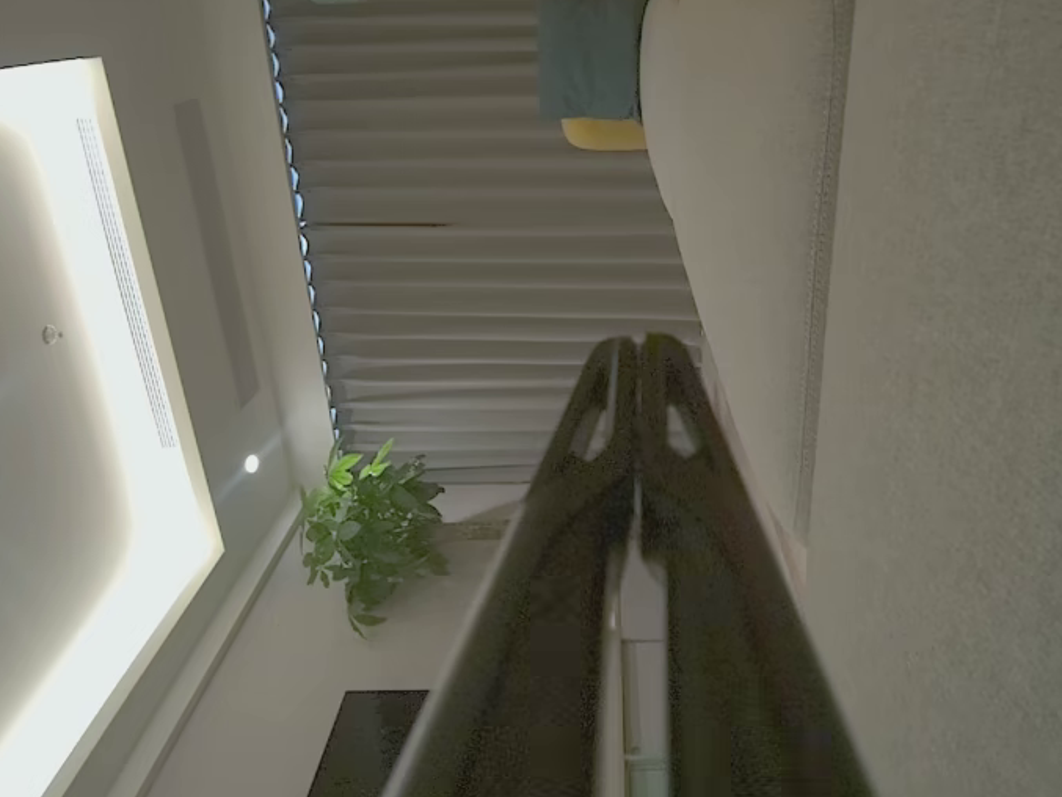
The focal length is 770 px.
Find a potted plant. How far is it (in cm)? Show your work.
Pixel: (369, 513)
Endpoints: (310, 572), (427, 483)
Apparent span = sqrt((427 - 310)^2 + (572 - 483)^2) = 147 px
Physical span ≈ 68.5 cm
Depth = focal length * physical span / apparent span = 770 * 68.5 / 147 = 358.8 cm
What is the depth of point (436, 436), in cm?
436.5
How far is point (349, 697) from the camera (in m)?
3.002
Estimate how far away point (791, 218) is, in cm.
65.1
